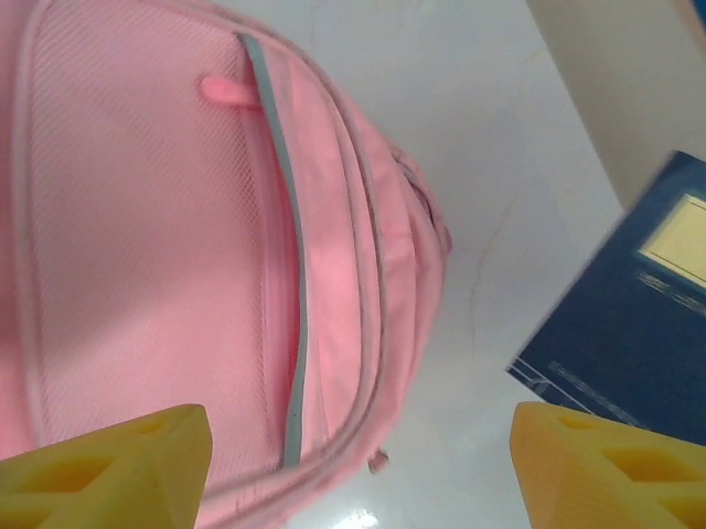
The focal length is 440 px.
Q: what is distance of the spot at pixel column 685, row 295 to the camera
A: The depth is 17.4 centimeters.
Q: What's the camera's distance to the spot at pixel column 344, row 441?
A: That's 22.1 centimeters.
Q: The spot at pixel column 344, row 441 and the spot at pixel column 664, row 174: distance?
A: Straight line: 18.9 centimeters.
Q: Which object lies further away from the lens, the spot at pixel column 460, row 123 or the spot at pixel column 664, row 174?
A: The more distant is the spot at pixel column 460, row 123.
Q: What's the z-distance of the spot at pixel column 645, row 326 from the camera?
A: Around 18.3 centimeters.
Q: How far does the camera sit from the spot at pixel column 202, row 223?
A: Its depth is about 18.5 centimeters.
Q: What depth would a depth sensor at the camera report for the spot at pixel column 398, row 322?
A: Its depth is about 25.9 centimeters.
